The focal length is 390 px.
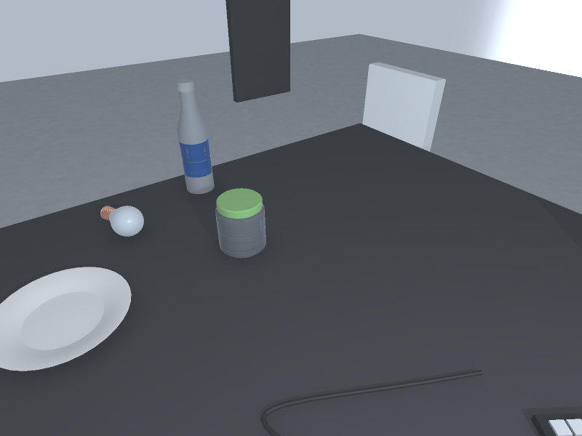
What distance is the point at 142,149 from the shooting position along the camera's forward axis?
247.1cm

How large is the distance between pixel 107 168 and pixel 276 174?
1702 mm

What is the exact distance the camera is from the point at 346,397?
455 mm

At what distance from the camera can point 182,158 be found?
0.802 metres

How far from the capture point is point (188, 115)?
752 mm

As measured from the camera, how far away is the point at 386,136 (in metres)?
1.109

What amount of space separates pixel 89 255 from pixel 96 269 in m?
0.070

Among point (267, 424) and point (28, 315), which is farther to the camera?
point (28, 315)

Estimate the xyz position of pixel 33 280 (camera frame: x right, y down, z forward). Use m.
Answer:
(-0.409, 0.099, 0.615)

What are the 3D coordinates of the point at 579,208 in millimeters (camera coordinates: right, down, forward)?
(1423, -45, 1909)

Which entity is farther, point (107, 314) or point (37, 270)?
point (37, 270)

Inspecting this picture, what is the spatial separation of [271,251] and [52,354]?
1.140ft

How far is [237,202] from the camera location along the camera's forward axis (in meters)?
0.628

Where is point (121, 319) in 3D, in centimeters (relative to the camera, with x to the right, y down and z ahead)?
(-23.0, 13.8, 52.6)

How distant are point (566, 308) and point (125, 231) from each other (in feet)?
2.346

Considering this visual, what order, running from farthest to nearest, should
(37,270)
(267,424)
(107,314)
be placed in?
(37,270)
(107,314)
(267,424)

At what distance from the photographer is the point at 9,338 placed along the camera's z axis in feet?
1.678

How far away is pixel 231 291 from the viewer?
0.596m

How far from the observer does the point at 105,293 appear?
58.0 centimetres

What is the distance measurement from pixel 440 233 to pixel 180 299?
1.563 ft

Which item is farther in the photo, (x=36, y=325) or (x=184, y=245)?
(x=184, y=245)

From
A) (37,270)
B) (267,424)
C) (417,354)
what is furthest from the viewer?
(37,270)

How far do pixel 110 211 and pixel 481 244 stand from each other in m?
0.676
